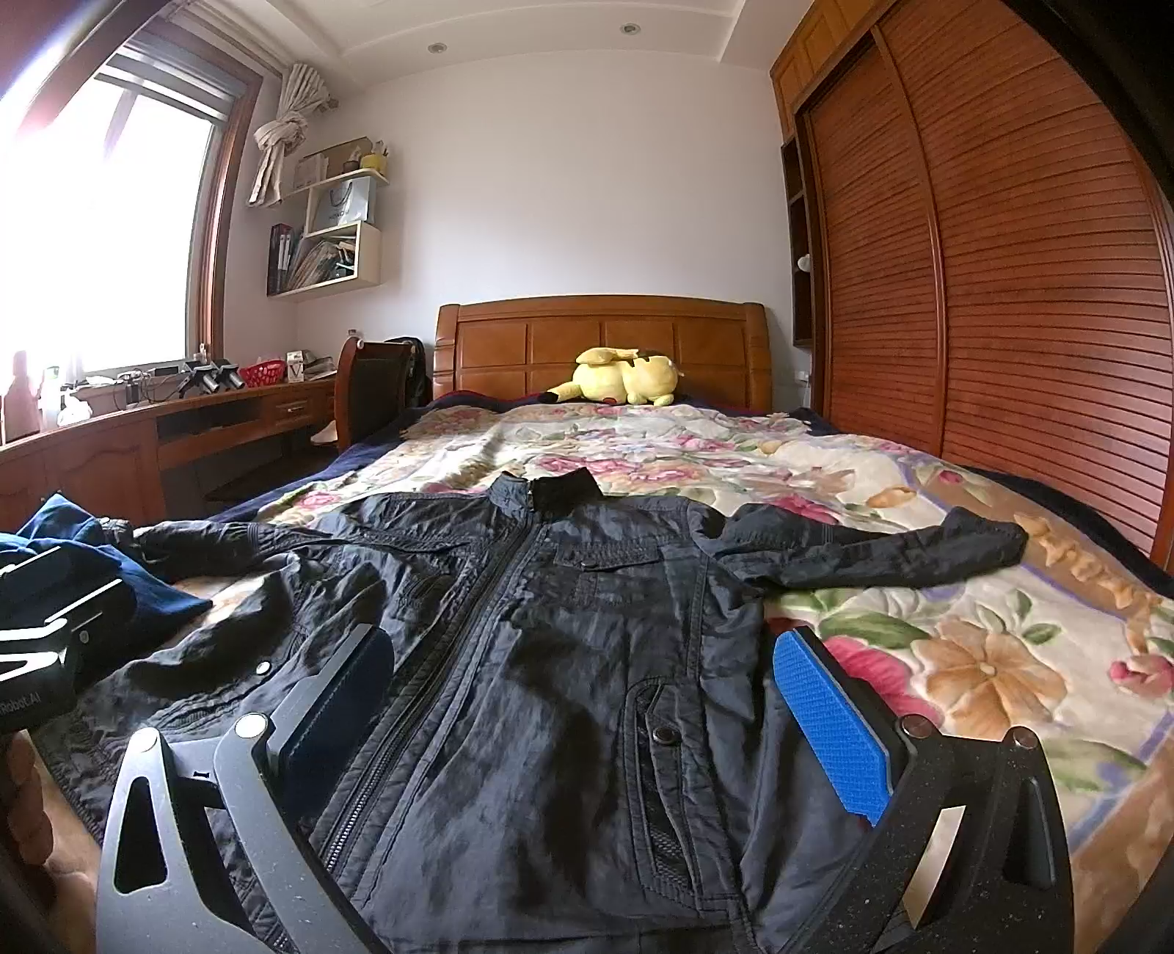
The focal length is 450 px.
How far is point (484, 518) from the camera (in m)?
0.572
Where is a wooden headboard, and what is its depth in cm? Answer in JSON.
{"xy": [519, 346], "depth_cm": 177.0}
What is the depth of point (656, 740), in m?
0.226
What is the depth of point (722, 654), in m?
0.300
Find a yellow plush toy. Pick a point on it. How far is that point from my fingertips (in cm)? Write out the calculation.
Where the fingertips would meet: at (589, 622), depth ≈ 12.9 cm
Yellow plush toy: at (617, 376), depth ≈ 155.4 cm
Ahead = object depth - fingertip depth = 155.4 - 12.9 = 142.5 cm
Right of the fingertips ≈ 11.0 cm
Down from the fingertips ≈ -46.3 cm
Distance = √(ahead² + right² + down²) = √(142.5² + 11.0² + (-46.3)²) = 150.2 cm
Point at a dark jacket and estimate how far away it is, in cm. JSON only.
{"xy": [569, 756], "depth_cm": 20.6}
